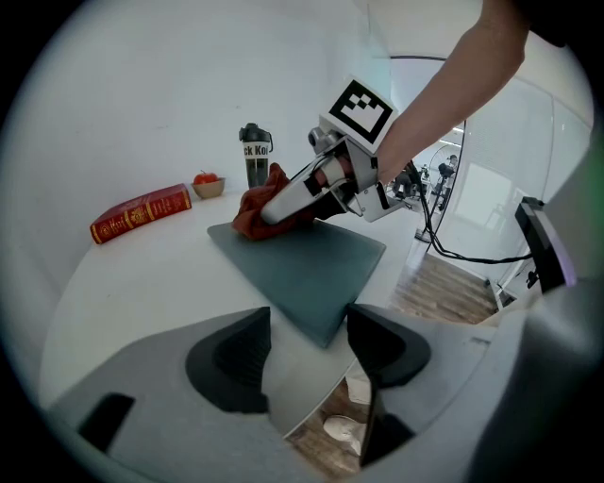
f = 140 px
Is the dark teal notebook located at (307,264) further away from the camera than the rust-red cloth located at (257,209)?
no

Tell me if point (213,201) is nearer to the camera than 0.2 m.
no

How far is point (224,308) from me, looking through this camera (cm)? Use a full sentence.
In camera coordinates, point (224,308) has a depth of 11.2 cm.

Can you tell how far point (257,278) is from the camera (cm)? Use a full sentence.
Point (257,278) appears at a camera distance of 13.4 cm.

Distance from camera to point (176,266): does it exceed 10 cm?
yes

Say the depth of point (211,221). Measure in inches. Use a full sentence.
Point (211,221) sits 10.2 in from the camera.

